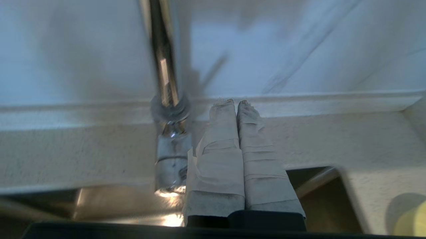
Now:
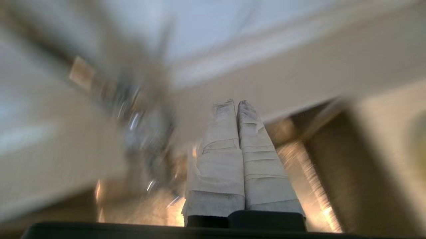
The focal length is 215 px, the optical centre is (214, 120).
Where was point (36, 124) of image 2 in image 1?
[71, 115]
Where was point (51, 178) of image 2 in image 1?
[63, 167]
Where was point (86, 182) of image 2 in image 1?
[96, 180]
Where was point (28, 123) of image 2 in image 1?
[64, 111]
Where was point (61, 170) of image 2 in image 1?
[75, 162]
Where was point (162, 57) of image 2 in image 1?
[204, 91]
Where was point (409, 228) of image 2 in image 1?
out of view
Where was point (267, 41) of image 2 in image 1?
[288, 104]
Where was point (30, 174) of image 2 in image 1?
[44, 158]
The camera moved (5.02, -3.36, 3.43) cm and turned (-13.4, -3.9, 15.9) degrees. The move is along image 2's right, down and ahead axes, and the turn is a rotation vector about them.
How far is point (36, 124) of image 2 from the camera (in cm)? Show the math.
Same point in image 1: (71, 115)
Lens distortion: small
Corrected for the turn = (71, 115) rotated by (13.4, 3.9, -15.9) degrees = (87, 102)
Disparity in x = 87 − 36 = 51 px
Pixels from centre = 87 − 214 = -127 px
Depth = (focal length × move right − pixels from centre × move ahead) ÷ disparity = (215 × 5.02 − (-127) × 3.43) ÷ 51 = (1079.3 − (-435.61)) ÷ 51 = 1514.91 ÷ 51 = 29.7 cm
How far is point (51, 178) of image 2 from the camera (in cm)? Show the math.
Same point in image 1: (63, 167)
Lens distortion: small
Corrected for the turn = (63, 167) rotated by (13.4, 3.9, -15.9) degrees = (100, 150)
Disparity in x = 100 − 51 = 49 px
Pixels from centre = 100 − 214 = -114 px
Depth = (focal length × move right − pixels from centre × move ahead) ÷ disparity = (215 × 5.02 − (-114) × 3.43) ÷ 49 = (1079.3 − (-391.02)) ÷ 49 = 1470.32 ÷ 49 = 30.0 cm
